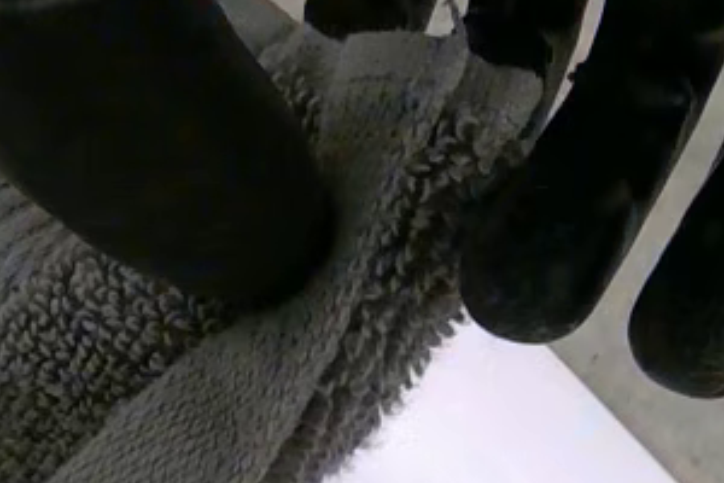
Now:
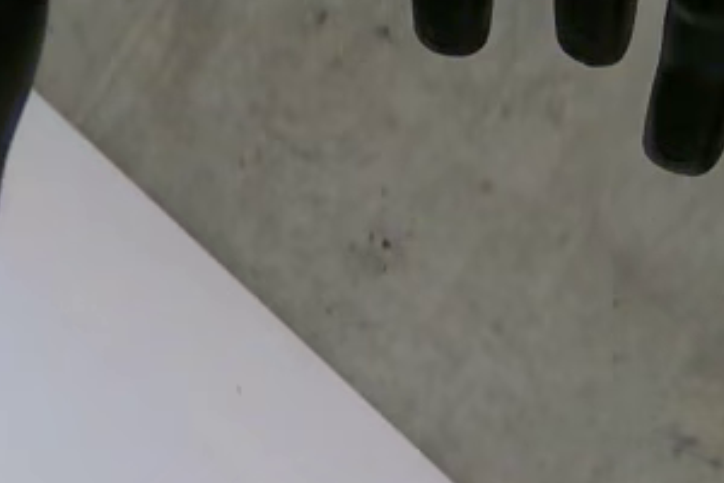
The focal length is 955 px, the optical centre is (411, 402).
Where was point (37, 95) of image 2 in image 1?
out of view
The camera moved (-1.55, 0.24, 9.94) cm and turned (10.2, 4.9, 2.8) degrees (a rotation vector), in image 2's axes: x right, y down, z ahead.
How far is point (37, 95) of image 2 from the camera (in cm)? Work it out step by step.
Match in image 1: out of view, so can't triangulate
Estimated depth: about 60.5 cm
